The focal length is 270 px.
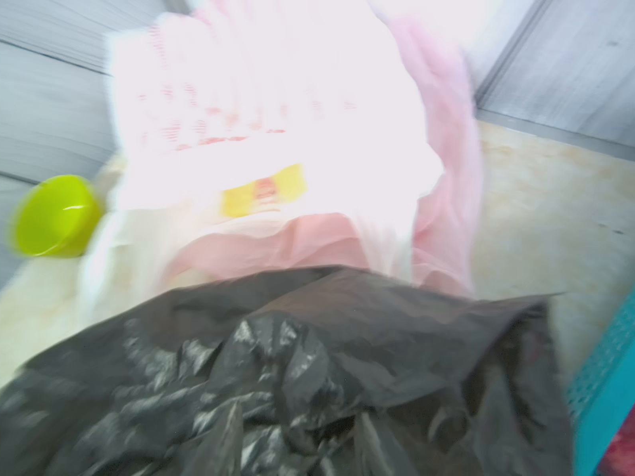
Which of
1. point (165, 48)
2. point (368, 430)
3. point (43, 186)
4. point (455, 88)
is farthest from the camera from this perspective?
point (43, 186)

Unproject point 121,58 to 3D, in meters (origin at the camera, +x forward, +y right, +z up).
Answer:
(0.236, -0.177, 0.149)

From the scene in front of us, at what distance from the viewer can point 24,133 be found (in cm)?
33.8

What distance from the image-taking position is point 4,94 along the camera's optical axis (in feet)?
1.03

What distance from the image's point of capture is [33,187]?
1.176 feet

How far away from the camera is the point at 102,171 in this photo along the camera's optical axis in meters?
0.41

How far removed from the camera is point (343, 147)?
0.19 metres

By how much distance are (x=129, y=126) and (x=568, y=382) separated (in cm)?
42.0

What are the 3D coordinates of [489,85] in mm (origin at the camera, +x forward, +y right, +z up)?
(327, 194, 161)

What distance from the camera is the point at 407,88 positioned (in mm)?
184

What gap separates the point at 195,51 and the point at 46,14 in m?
0.29

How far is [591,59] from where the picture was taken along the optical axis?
0.894 ft

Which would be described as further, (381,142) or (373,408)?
(381,142)

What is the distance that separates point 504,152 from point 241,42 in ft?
0.98

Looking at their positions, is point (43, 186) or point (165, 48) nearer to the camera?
point (165, 48)

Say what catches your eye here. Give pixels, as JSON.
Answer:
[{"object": "teal basket", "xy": [634, 350]}]

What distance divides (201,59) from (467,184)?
27.9cm

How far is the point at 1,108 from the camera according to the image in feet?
1.03
